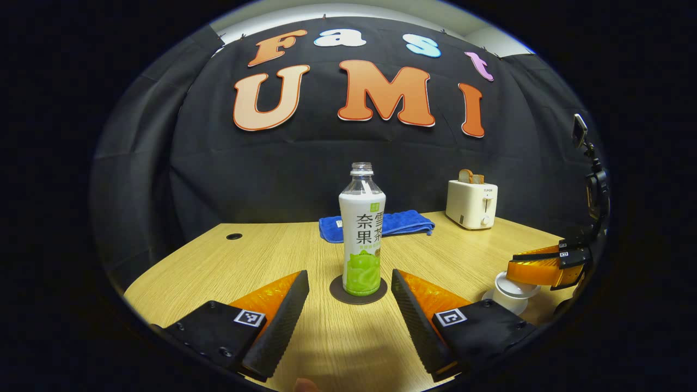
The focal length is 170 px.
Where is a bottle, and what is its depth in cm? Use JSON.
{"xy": [361, 197], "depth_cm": 18.5}
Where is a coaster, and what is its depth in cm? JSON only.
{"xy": [340, 294], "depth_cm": 22.1}
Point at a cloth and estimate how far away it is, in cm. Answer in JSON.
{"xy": [405, 222], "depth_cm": 49.8}
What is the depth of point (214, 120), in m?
0.459
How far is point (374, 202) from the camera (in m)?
0.186
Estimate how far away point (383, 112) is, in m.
0.514
